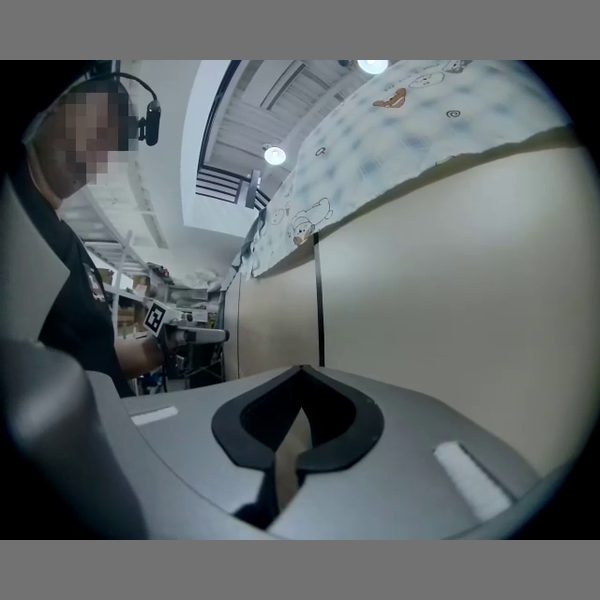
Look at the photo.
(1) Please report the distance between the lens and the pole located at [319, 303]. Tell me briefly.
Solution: Maybe 10 inches.
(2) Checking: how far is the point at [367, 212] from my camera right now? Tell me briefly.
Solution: 7 inches, roughly.
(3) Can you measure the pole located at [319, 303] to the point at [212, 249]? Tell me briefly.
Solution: ~103 inches
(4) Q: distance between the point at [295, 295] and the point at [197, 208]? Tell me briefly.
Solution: Looks like 92 inches.
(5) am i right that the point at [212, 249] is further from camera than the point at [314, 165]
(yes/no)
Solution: yes
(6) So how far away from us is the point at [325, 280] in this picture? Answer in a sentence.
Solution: It's 10 inches away.
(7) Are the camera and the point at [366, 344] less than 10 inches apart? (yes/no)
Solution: yes
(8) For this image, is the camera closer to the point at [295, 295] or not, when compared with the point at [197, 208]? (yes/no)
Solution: yes
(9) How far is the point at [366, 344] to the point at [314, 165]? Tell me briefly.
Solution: Somewhere around 15 inches.
